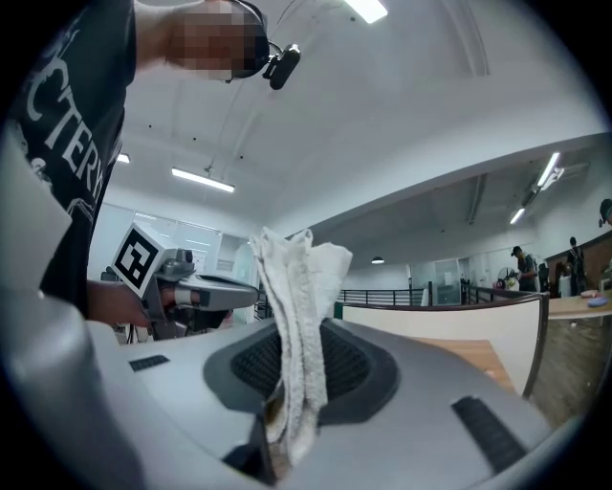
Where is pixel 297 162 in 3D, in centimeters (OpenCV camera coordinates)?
(-19.7, -179.4, 288.1)

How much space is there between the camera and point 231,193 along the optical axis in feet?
11.299

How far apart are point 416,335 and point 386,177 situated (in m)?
1.624

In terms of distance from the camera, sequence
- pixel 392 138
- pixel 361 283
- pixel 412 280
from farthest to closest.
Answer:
pixel 361 283 → pixel 412 280 → pixel 392 138

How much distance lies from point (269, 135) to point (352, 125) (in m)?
1.514

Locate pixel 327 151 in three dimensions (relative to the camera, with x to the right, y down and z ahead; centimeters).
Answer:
(37.9, -171.9, 238.1)

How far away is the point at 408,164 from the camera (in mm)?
1262

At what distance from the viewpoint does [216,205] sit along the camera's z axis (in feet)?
10.549

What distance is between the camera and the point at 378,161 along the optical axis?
62.09 inches

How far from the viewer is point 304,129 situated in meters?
2.208

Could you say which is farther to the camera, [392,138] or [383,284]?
[383,284]

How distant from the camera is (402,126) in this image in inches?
52.88

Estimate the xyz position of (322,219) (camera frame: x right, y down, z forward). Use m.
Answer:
(0.237, -0.379, 2.135)

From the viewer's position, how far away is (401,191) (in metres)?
1.333

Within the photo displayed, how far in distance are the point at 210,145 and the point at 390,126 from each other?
128.75 inches

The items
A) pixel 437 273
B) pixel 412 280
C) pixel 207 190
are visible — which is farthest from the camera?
pixel 412 280

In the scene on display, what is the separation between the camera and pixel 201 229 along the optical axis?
2945 mm

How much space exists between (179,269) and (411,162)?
1.932 metres

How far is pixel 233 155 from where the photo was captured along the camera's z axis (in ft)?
8.555

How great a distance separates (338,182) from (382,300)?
575.7cm

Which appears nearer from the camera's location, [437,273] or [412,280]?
[437,273]

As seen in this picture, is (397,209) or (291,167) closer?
(291,167)

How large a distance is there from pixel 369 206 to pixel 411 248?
4641 mm
